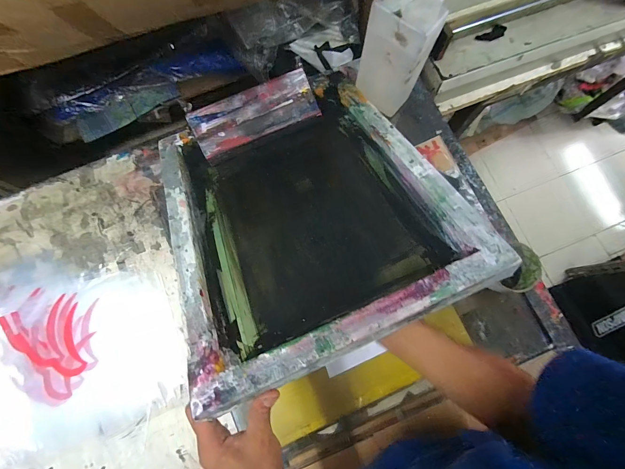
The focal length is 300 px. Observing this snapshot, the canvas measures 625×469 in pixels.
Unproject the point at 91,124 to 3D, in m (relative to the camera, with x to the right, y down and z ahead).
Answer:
(-0.551, -0.275, 0.749)

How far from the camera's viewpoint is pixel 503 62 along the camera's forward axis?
62.5cm

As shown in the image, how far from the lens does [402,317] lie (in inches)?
11.61

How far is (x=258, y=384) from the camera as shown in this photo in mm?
284

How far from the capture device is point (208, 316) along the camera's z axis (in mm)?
339

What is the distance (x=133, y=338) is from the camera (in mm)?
514

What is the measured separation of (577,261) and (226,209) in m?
1.451

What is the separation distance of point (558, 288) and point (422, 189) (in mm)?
1327

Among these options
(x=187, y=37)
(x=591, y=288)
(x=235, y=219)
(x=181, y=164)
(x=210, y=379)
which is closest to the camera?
(x=210, y=379)

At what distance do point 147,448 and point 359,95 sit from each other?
0.673m

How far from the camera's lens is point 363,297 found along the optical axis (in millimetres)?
351

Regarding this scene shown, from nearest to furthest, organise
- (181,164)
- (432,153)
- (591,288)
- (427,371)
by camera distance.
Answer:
(427,371), (181,164), (432,153), (591,288)

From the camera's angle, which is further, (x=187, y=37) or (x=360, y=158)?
(x=187, y=37)

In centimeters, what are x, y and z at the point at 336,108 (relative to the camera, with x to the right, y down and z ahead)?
(4.4, -22.7, 54.1)

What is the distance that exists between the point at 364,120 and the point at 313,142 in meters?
0.092

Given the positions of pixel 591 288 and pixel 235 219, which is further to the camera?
pixel 591 288

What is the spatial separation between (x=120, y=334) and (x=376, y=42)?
0.637m

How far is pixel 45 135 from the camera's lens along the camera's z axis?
0.717 metres

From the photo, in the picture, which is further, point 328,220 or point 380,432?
point 380,432

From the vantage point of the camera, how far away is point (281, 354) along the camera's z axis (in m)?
0.295

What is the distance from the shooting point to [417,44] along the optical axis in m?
0.419

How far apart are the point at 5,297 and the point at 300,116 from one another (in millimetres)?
601

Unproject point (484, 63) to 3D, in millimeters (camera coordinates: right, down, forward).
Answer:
(350, -348, 611)
